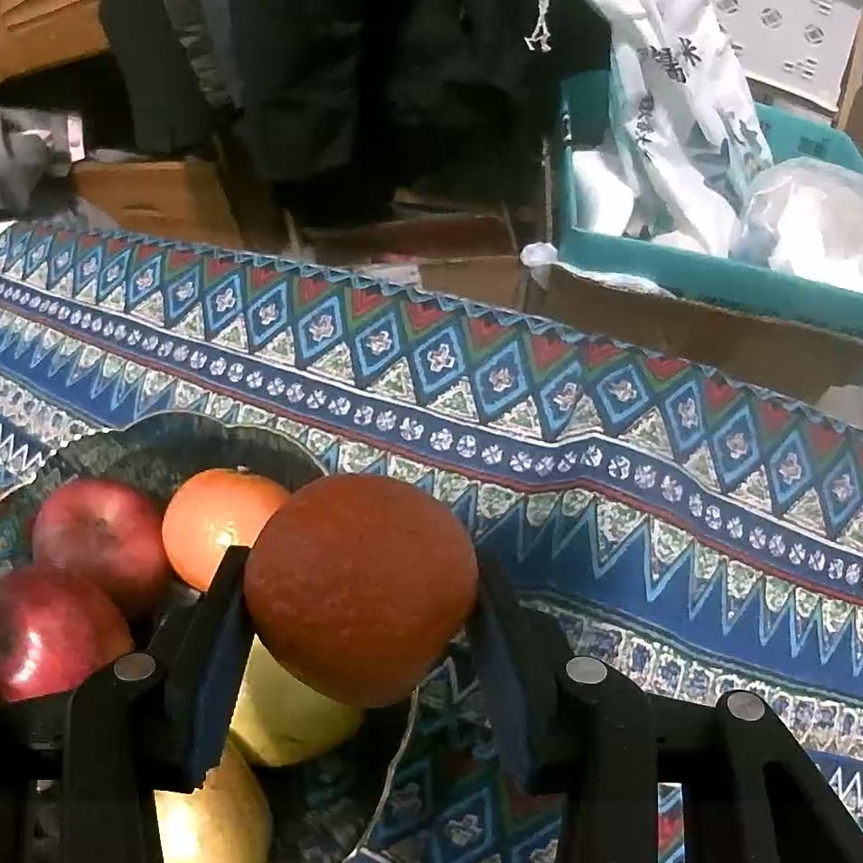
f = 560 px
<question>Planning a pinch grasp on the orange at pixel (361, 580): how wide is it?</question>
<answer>4.0 centimetres</answer>
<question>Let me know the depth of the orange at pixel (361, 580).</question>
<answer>9.1 centimetres</answer>
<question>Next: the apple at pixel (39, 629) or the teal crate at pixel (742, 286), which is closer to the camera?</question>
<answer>the apple</answer>
